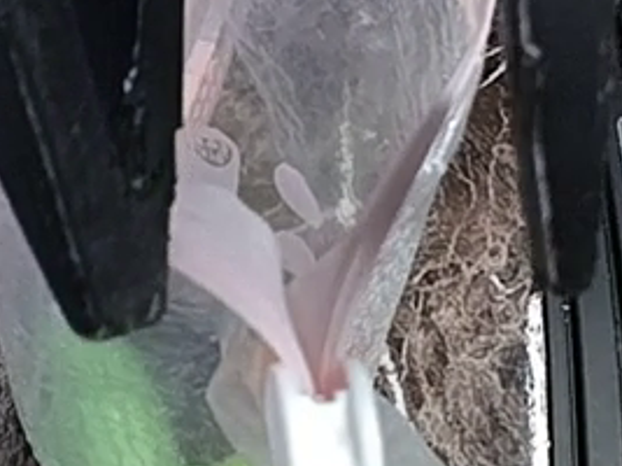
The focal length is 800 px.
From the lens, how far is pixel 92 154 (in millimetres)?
71

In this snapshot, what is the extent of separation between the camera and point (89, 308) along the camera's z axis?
0.070 meters

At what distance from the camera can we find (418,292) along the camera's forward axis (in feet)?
1.404

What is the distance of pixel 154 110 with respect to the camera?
0.288ft

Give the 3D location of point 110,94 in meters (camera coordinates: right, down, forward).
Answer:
(-0.022, -0.015, 0.084)

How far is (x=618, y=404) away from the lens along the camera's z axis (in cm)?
39.1

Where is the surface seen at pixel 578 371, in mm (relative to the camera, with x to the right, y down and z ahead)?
(142, 75, 406)

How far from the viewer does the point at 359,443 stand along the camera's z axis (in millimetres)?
79

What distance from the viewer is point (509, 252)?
0.442 meters

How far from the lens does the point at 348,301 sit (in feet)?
0.289

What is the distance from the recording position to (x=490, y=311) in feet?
1.389

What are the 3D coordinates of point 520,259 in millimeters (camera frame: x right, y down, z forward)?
(117, 16, 439)
